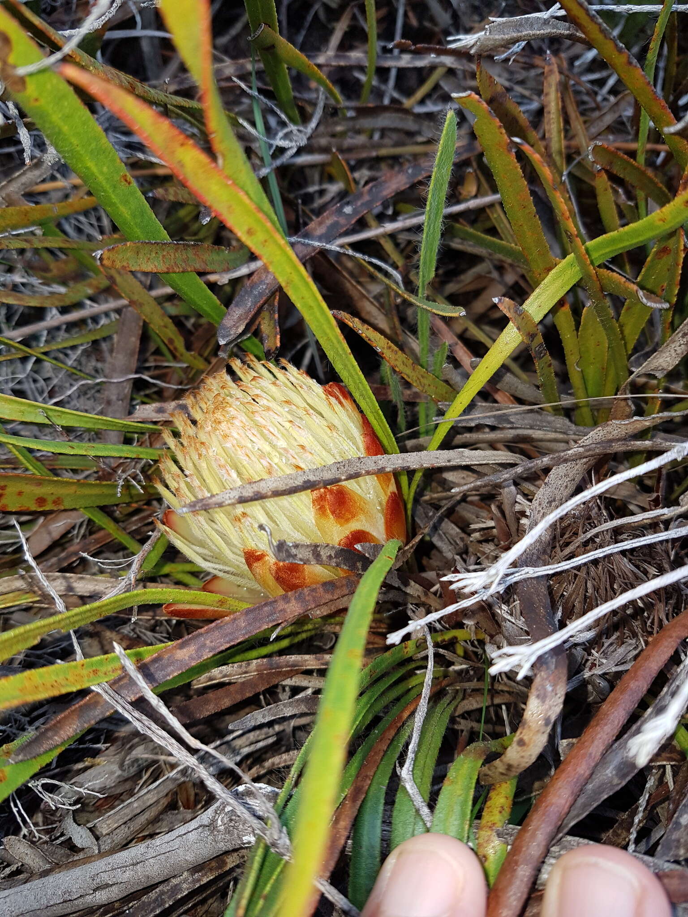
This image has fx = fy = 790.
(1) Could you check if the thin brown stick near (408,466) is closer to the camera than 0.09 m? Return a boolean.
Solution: false
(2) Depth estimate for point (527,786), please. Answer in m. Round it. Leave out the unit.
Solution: 0.13
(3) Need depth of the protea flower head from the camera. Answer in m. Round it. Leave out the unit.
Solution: 0.13
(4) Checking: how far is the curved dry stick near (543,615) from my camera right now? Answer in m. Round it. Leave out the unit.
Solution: 0.12
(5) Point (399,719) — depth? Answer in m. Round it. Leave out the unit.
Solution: 0.14
